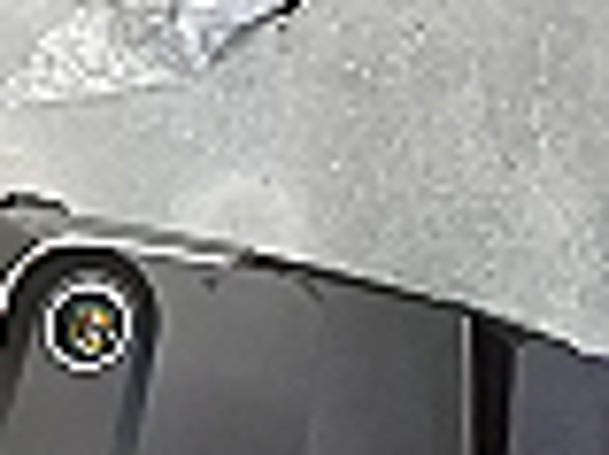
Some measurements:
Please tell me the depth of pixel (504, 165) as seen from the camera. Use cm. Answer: Somewhere near 101 cm.
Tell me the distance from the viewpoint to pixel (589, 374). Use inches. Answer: Approximately 26 in.
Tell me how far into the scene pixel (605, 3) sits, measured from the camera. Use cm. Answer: It's roughly 110 cm from the lens.
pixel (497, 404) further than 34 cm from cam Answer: yes
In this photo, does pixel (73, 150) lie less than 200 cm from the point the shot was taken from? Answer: yes
